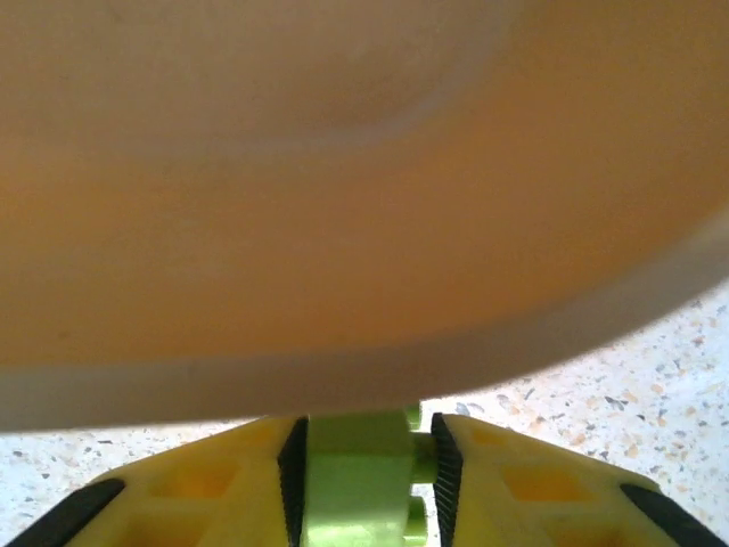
[request] I want to know how far the surface at <383, 531> is from the camera. Report lengths in m. Answer in a sentence.
[reply] The surface at <383, 531> appears at a camera distance of 0.079m.
[request] I want to know how far the surface at <481, 22> is from the camera. Report lengths in m. Answer in a sentence.
[reply] The surface at <481, 22> appears at a camera distance of 0.080m.
[request] I want to know how far the surface at <471, 484> is from the camera. Report lengths in m. Answer in a sentence.
[reply] The surface at <471, 484> appears at a camera distance of 0.062m.
[request] I want to know how far the green lego @ <351, 500> is from the camera. Report lengths in m. Answer in a sentence.
[reply] The green lego @ <351, 500> appears at a camera distance of 0.078m.
[request] I want to know how far the surface at <124, 70> is from the camera. Report lengths in m. Answer in a sentence.
[reply] The surface at <124, 70> appears at a camera distance of 0.080m.
[request] I want to know how far the surface at <172, 146> is from the camera. Report lengths in m. Answer in a sentence.
[reply] The surface at <172, 146> appears at a camera distance of 0.084m.
